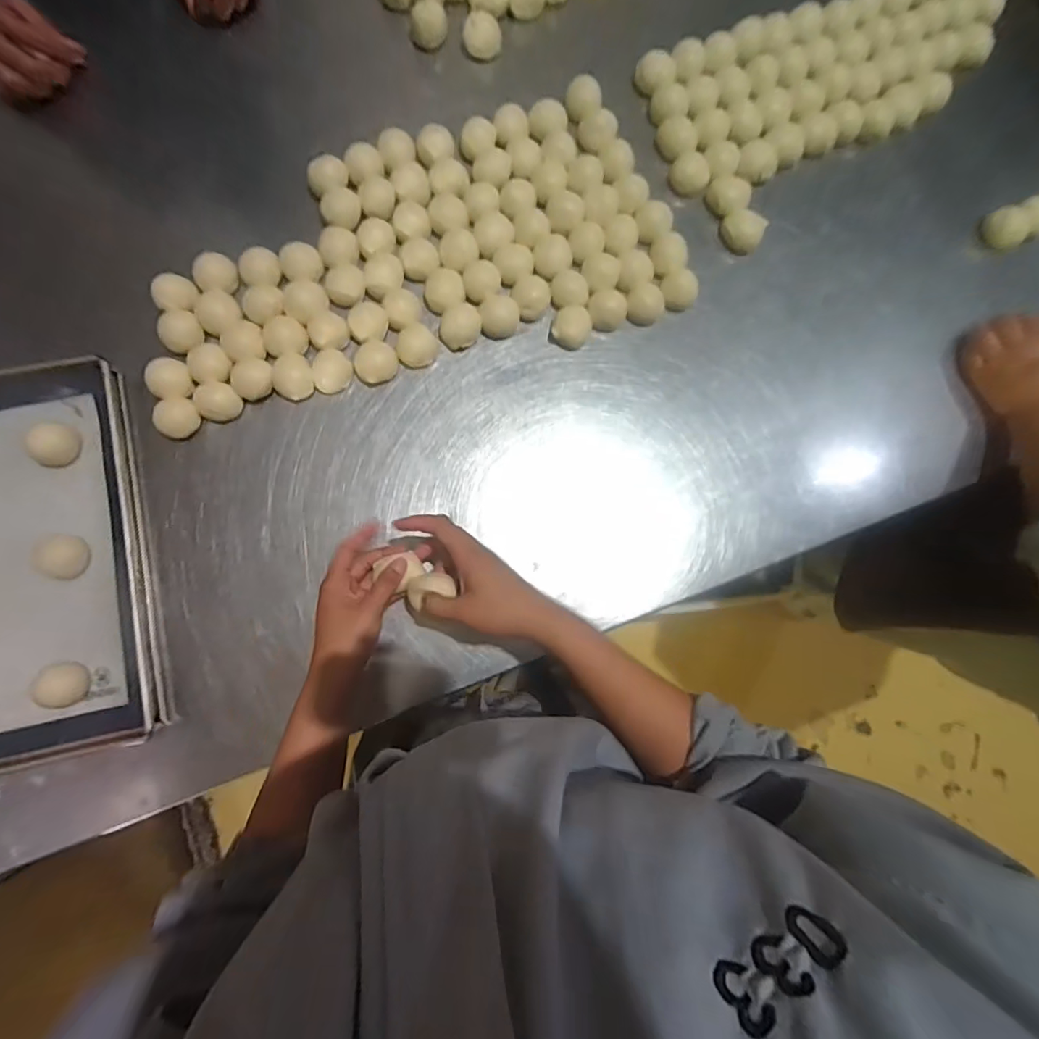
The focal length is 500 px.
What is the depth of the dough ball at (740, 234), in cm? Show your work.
Opposite edges: (718, 228), (766, 228)
Real size ≈ 5.6 cm
Apparent size = 766 - 718 = 48 px
Depth = focal length · real size / apparent size = 500 · 5.6 / 48 = 58.3 cm
